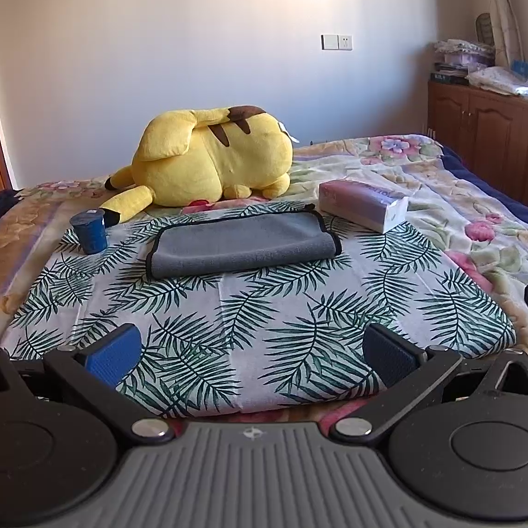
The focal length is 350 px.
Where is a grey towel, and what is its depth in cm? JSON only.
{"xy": [243, 245], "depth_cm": 54.0}
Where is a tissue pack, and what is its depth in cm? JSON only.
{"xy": [364, 204], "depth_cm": 57.7}
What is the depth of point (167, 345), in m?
0.373
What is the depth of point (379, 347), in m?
0.120
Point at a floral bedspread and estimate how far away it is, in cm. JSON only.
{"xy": [505, 227], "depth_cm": 59.1}
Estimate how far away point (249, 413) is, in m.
0.295
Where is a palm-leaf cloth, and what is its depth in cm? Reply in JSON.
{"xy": [251, 324], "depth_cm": 39.6}
